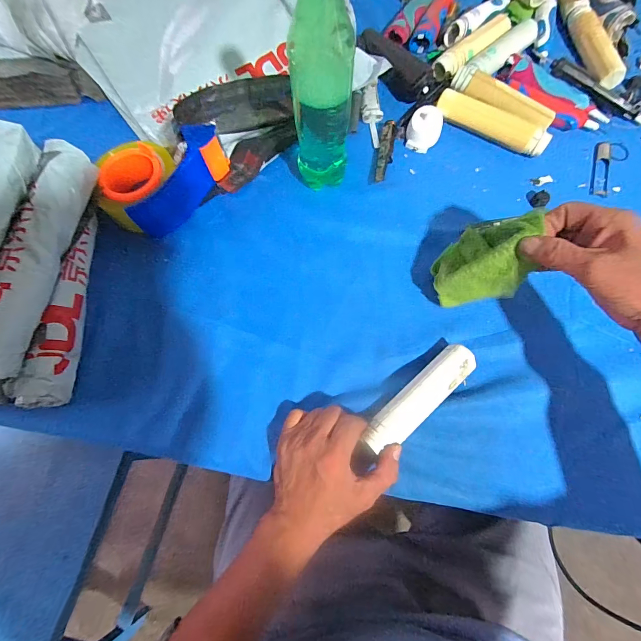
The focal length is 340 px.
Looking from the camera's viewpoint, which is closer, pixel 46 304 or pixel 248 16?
pixel 46 304

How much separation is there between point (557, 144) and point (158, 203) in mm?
529

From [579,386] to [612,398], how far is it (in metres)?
0.03

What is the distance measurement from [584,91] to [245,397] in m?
0.61

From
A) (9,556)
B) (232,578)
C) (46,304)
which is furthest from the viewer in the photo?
(9,556)

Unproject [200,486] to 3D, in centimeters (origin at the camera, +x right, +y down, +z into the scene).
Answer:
(-32.4, 44.6, 90.8)

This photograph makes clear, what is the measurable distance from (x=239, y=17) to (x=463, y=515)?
76.1 cm

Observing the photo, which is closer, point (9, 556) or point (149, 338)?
point (149, 338)

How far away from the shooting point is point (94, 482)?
52.9 cm

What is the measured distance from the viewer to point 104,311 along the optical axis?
0.39m

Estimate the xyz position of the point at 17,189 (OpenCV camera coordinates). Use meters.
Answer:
(-0.309, -0.134, 0.345)

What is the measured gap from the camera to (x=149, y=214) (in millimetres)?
403

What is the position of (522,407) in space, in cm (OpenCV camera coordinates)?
(21.4, 9.3, 35.8)

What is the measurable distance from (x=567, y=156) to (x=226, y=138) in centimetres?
46.2

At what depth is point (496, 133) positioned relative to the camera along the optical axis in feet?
1.49

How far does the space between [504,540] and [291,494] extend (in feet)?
0.92

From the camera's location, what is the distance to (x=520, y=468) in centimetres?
34.5

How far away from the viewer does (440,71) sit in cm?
49.2

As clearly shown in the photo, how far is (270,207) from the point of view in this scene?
44.8 centimetres

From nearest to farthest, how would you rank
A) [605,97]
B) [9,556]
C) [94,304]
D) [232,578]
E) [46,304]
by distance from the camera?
1. [232,578]
2. [46,304]
3. [94,304]
4. [605,97]
5. [9,556]

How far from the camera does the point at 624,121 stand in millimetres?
469

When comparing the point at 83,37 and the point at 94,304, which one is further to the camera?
the point at 83,37

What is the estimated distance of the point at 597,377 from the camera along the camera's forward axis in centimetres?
36.2
